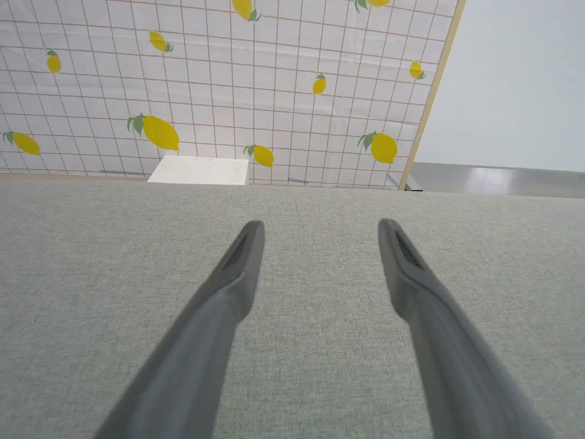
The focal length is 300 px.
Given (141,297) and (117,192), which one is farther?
(117,192)

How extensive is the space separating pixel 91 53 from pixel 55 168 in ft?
1.14

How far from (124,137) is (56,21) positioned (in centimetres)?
27.2

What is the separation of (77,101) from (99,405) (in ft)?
2.62

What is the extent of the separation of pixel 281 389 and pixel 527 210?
34.4 cm

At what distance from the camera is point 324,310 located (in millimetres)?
199

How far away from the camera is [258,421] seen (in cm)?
14.7

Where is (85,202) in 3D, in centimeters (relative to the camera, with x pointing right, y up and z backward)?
(-19.7, 1.6, -29.1)

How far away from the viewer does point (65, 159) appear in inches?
31.88

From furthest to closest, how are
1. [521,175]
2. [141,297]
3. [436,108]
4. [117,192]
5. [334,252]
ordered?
[521,175], [436,108], [117,192], [334,252], [141,297]

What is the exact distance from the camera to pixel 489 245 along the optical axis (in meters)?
0.27

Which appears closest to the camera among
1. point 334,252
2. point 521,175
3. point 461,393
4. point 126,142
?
point 461,393

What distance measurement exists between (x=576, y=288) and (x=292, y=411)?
0.812 ft

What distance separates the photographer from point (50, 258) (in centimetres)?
22.8

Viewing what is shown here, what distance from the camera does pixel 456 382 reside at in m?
0.07

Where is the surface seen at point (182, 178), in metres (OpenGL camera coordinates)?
(-0.264, 0.099, -0.729)

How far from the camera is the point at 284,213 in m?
0.29

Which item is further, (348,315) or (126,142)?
(126,142)

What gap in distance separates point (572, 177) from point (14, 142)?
82.33 inches

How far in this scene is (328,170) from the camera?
87.2 centimetres

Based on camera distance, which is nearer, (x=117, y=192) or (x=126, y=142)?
(x=117, y=192)

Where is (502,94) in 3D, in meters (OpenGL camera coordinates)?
(0.707, 0.421, -0.943)

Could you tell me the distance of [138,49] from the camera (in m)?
0.66
